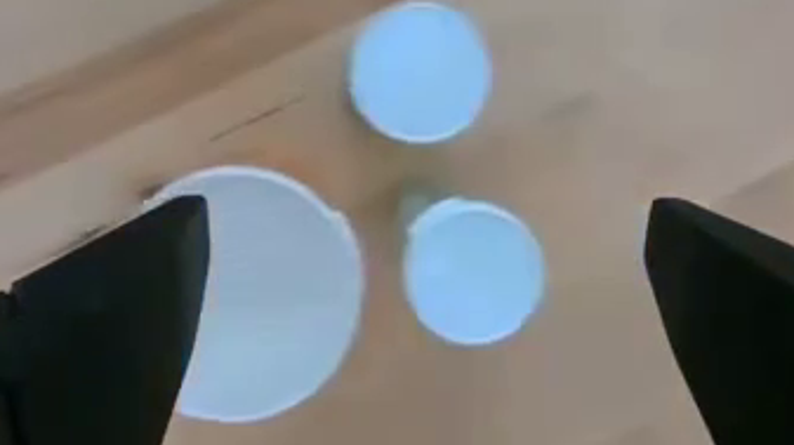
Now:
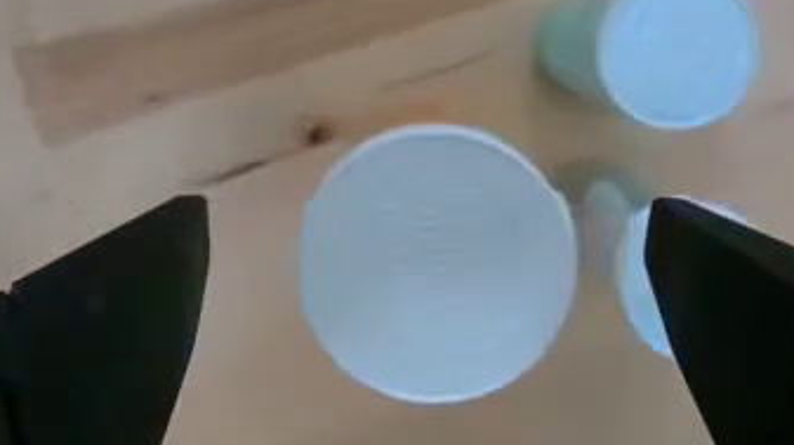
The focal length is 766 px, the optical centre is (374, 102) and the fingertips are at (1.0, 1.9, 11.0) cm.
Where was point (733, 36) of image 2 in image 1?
[466, 55]
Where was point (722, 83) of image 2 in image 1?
[464, 97]
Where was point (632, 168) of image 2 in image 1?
[443, 181]
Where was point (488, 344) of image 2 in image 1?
[293, 355]
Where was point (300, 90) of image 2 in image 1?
[125, 155]
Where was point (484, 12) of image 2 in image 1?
[290, 60]
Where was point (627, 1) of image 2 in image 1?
[372, 36]
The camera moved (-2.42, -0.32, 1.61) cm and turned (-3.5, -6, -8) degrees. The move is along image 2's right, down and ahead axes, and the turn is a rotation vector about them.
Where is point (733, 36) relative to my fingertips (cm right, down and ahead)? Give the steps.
In image 1: (466, 55)
Lens distortion: small
Without the rotation = (466, 55) rotated by (3.5, 6, 8) degrees = (558, 26)
Parallax in x = 558 - 733 = -175 px
Pixels from centre = 558 - 374 = 184 px
Depth = (focal length × move right - pixels from centre × move ahead) / parallax = (766 × (-2.42) - 184 × 1.61) / (-175) = (-1853.72 - 296.24) / (-175) = -2149.96 / (-175) = 12.3 cm
Right of the camera = (x - centre x) × depth / focal length = (733 - 374) × 12.3 / 766 = 5.8 cm
Down from the camera = (y - centre y) × depth / focal length = (36 - 102) × 12.3 / 766 = -1.1 cm
Offset = (right, down, depth) - fingertips = (5.8, -1.1, 12.3) - (1.0, 1.9, 11.0) = (4.8, -3.0, 1.3) cm
Between the fingers? no
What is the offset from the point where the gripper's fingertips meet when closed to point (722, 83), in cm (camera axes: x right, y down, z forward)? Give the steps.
In image 1: (464, 97)
Lens distortion: small
Without the rotation = (464, 97) rotated by (3.5, 6, 8) degrees = (550, 68)
Parallax in x = 550 - 722 = -172 px
Pixels from centre = 550 - 374 = 176 px
Depth = (focal length × move right - pixels from centre × move ahead) / parallax = (766 × (-2.42) - 176 × 1.61) / (-172) = (-1853.72 - 283.36) / (-172) = -2137.08 / (-172) = 12.4 cm
Right of the camera = (x - centre x) × depth / focal length = (722 - 374) × 12.4 / 766 = 5.6 cm
Down from the camera = (y - centre y) × depth / focal length = (83 - 102) × 12.4 / 766 = -0.3 cm
Offset = (right, down, depth) - fingertips = (5.6, -0.3, 12.4) - (1.0, 1.9, 11.0) = (4.6, -2.2, 1.4) cm
Between the fingers? no
